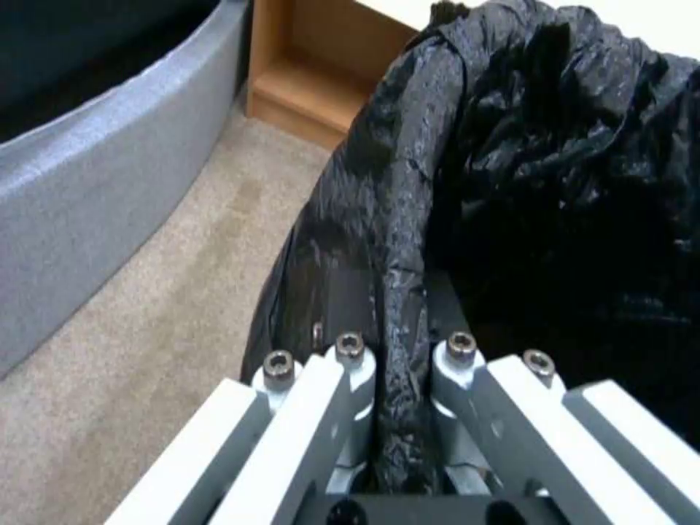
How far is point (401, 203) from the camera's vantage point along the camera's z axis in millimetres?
109

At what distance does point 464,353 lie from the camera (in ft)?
0.295

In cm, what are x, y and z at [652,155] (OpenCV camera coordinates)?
(14.1, -3.7, 16.7)

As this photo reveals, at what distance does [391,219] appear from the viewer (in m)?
0.109

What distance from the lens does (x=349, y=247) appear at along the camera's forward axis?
0.395 ft

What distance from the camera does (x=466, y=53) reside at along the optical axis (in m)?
0.131

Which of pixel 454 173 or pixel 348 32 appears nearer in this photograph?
pixel 454 173

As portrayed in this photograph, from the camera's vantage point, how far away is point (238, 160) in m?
0.771

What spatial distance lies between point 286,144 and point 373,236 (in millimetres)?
790

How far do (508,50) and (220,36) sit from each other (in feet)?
2.266

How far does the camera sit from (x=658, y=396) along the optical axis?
8.21 inches

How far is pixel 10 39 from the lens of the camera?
1.113 ft

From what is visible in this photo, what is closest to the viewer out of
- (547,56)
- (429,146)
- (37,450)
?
(429,146)

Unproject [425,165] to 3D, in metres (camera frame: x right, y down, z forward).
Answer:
(0.024, -0.023, 0.114)

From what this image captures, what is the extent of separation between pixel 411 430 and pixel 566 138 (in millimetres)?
137

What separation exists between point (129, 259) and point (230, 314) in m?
0.169

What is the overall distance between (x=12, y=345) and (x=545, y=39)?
0.548m

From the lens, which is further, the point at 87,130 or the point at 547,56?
the point at 87,130

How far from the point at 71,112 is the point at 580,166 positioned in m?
0.513

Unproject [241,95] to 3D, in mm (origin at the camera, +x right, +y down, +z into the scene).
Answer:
(-283, -321, 914)

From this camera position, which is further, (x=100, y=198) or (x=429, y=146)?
(x=100, y=198)

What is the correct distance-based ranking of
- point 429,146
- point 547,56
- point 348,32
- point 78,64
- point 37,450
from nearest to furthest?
point 429,146
point 547,56
point 37,450
point 78,64
point 348,32

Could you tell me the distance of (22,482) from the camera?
1.176 ft
